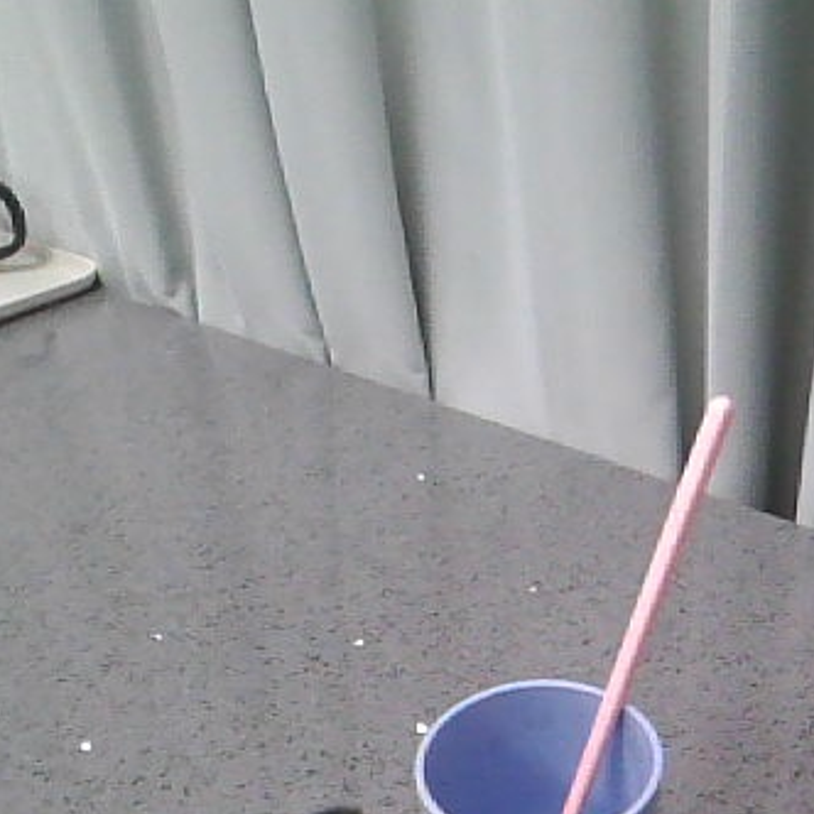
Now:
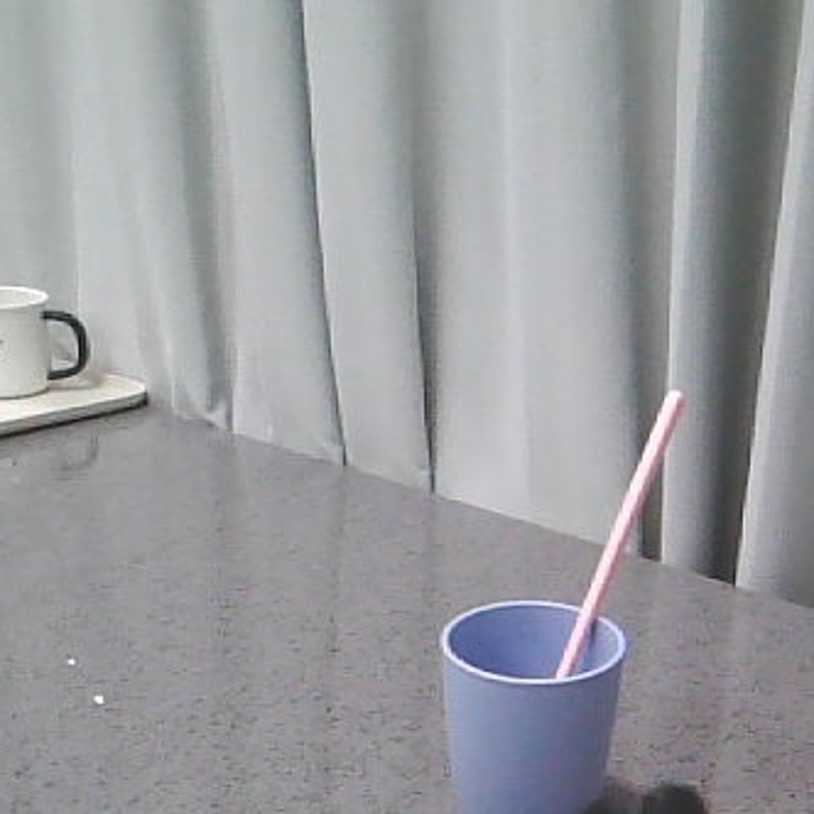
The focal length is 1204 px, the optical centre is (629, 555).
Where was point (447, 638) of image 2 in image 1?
[424, 767]
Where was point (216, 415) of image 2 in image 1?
[178, 300]
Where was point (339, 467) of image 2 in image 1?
[322, 368]
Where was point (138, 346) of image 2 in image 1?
[80, 218]
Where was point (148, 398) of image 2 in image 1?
[99, 278]
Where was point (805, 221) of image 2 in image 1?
out of view
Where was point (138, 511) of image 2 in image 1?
[84, 450]
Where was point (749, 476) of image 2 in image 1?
[810, 386]
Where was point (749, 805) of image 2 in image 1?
out of view
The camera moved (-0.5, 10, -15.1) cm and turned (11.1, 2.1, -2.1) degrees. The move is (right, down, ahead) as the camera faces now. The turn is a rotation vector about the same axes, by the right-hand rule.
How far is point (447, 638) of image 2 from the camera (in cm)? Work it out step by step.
Same point in image 1: (424, 767)
Lens distortion: small
Corrected for the turn = (424, 767) rotated by (-11.1, -2.1, 2.1) degrees = (353, 1013)
Shift in y = 1013 - 638 = 375 px
Pixels from centre = 1013 - 555 = 458 px
Depth = (focal length * move down - pixels from centre * move ahead) / shift = (1204 * 10 - 458 * (-15.1)) / 375 = (12040 - (-6915.8)) / 375 = 18955.8 / 375 = 50.5 cm
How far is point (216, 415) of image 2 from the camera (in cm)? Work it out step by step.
Same point in image 1: (178, 300)
Lens distortion: small
Corrected for the turn = (178, 300) rotated by (-11.1, -2.1, 2.1) degrees = (143, 518)
Shift in y = 518 - 415 = 103 px
Pixels from centre = 518 - 555 = -37 px
Depth = (focal length * move down - pixels from centre * move ahead) / shift = (1204 * 10 - (-37) * (-15.1)) / 103 = (12040 - 558.7) / 103 = 11481.3 / 103 = 111.5 cm
